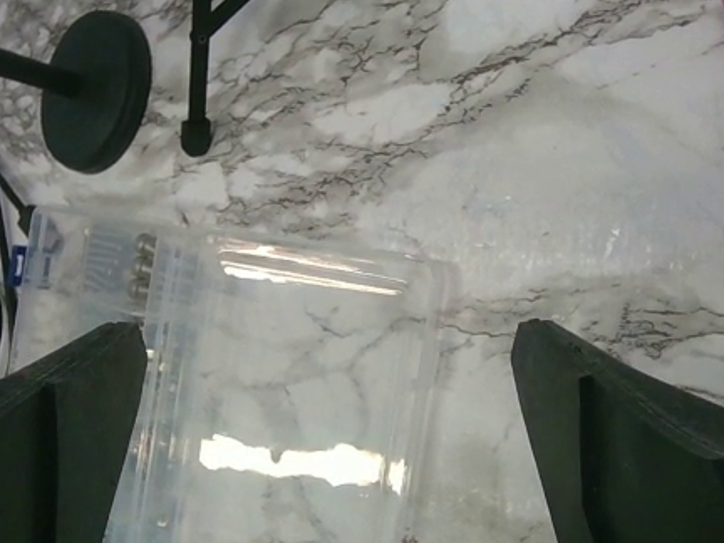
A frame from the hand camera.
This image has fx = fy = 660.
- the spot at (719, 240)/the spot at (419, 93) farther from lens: The spot at (419, 93)
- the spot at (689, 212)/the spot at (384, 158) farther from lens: The spot at (384, 158)
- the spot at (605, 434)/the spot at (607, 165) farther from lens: The spot at (607, 165)
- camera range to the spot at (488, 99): 270 mm
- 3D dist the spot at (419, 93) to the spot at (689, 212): 124 mm
